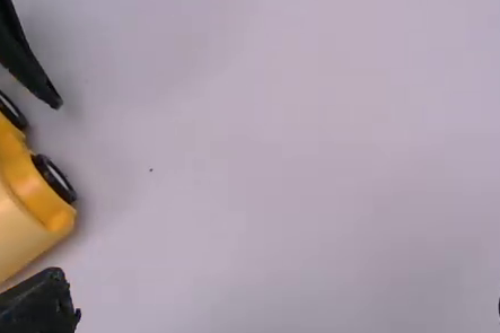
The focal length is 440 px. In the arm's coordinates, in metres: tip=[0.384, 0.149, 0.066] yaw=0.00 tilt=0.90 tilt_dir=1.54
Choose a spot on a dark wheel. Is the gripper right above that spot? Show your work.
Dark wheel: at (9, 111)
Spot straight below the gripper: (279, 316)
Error right in the picture ≈ -0.130 m
Error up in the picture ≈ 0.091 m
Picture right, in the arm's axes = (cos(yaw), sin(yaw)) = (cos(0.00), sin(0.00)) = (1.000, 0.000)
Picture up, in the arm's axes = (-sin(yaw), cos(yaw)) = (0.000, 1.000)
Move = error right · picture right + error up · picture up = -0.130 · (1.000, 0.000) + 0.091 · (0.000, 1.000) = (-0.130, 0.091) m
Goal = tip + move = (0.384, 0.149) + (-0.130, 0.091) = (0.254, 0.240) m
Length of the move = √((-0.130)² + 0.091²) = 0.159 m
Lined up (within 0.02 m)? 0.159 ≥ 0.02, so no
